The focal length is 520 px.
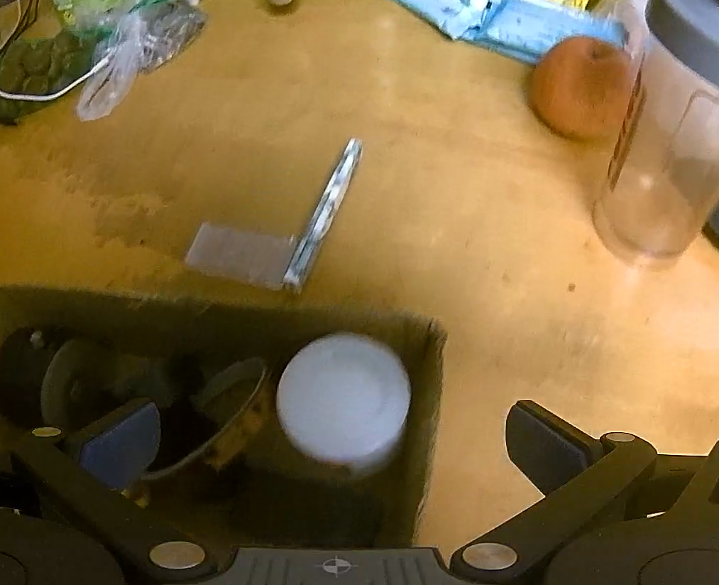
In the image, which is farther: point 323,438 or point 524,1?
point 524,1

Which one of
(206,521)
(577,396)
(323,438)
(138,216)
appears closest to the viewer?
(323,438)

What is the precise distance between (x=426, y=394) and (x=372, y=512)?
0.241 feet

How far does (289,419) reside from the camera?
213 millimetres

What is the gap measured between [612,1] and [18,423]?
0.602 meters

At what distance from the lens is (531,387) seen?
28.1 cm

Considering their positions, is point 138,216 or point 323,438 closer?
point 323,438

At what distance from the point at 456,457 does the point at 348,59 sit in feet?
1.117

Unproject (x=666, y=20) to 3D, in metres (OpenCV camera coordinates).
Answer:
(0.141, -0.120, 0.189)

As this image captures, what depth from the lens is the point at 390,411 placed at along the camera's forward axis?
212 mm

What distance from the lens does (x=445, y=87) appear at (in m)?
0.411

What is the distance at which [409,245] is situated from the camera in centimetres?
33.3

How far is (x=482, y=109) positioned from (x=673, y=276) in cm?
19.3

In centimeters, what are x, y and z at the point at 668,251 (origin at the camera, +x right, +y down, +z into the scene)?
(19.6, -2.4, 29.6)

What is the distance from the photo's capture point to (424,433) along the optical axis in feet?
0.657

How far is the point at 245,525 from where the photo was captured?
24.3 cm

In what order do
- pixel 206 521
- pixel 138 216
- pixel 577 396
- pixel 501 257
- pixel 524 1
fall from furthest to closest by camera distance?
pixel 524 1
pixel 138 216
pixel 501 257
pixel 577 396
pixel 206 521

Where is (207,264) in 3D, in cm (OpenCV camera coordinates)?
(-9.5, -1.7, 32.6)

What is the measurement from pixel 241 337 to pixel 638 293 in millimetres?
241

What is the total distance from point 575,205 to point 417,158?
116 mm

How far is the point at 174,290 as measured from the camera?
324mm

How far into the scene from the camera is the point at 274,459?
25.1 centimetres
